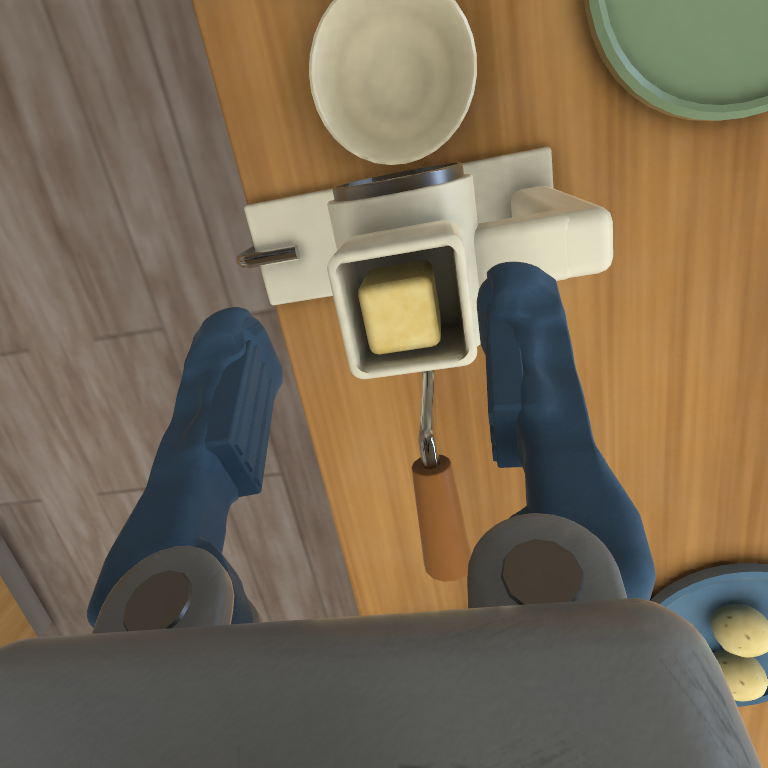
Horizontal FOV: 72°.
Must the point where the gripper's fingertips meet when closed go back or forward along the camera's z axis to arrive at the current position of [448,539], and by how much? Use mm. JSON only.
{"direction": "forward", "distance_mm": 117}

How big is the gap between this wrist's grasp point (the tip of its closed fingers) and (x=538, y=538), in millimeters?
68

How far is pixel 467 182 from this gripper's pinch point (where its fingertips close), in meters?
0.15

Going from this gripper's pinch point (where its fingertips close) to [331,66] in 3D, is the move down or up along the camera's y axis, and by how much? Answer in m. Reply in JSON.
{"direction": "up", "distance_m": 0.193}

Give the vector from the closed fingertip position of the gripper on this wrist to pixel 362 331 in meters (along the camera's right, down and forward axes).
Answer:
(-0.007, -0.011, 0.112)

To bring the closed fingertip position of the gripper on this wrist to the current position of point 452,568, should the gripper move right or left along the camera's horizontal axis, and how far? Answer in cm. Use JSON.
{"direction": "right", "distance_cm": 3.4}

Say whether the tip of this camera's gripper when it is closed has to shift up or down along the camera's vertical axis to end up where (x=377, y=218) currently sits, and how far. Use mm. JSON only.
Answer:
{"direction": "up", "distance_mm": 60}

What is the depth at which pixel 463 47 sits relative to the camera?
32.4 cm

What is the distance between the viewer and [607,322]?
42.5cm

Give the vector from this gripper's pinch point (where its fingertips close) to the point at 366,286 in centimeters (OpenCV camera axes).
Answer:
(-0.5, -2.6, 8.6)

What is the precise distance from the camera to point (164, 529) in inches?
3.24

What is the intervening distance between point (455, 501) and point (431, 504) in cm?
1.2

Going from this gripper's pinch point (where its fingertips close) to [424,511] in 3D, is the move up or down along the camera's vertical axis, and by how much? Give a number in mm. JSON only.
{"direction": "down", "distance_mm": 70}

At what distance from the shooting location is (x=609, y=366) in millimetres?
440

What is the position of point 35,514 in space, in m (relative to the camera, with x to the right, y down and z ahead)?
(-1.037, 0.388, 1.578)

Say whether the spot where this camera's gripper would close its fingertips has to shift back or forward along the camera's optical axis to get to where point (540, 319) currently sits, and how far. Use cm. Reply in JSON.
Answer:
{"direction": "back", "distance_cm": 2.3}

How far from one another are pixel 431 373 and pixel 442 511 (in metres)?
0.08

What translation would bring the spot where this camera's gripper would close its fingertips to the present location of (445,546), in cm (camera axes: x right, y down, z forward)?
(3.0, 8.6, 11.9)

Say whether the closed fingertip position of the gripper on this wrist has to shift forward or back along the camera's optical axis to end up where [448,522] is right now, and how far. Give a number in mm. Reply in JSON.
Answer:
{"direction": "forward", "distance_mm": 115}

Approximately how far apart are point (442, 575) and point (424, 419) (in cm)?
7.4
